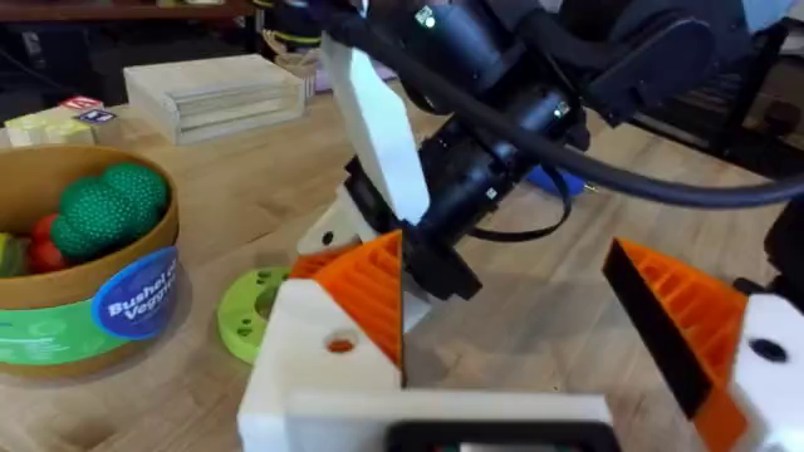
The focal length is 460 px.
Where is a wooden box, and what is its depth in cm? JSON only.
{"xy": [205, 99], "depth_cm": 54.5}
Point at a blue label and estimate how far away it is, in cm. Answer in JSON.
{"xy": [132, 301], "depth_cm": 26.9}
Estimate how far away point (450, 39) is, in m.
0.23
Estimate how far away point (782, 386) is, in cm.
10.2
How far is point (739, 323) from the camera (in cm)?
12.1
